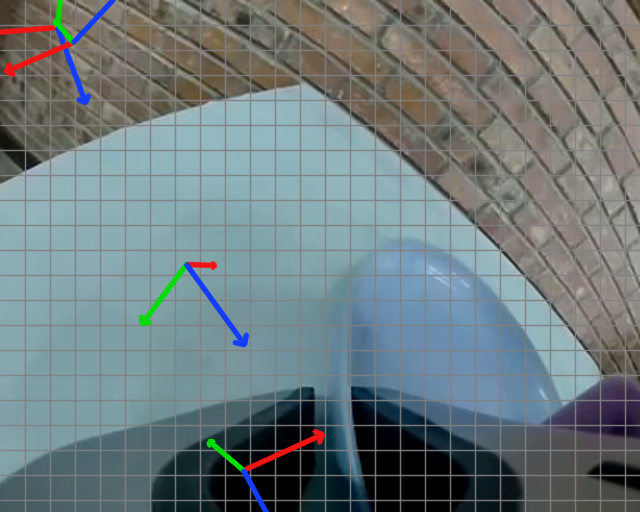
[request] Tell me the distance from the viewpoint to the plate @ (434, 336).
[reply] about 18.4 cm
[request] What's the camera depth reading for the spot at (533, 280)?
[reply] about 56.6 cm
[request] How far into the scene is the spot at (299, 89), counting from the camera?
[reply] about 38.5 cm
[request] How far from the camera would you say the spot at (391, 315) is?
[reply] about 16.7 cm
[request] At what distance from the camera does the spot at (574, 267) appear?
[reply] about 51.9 cm
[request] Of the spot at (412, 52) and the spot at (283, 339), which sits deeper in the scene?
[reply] the spot at (412, 52)
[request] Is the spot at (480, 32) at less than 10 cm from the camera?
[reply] no
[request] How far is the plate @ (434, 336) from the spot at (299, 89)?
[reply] about 38.7 cm
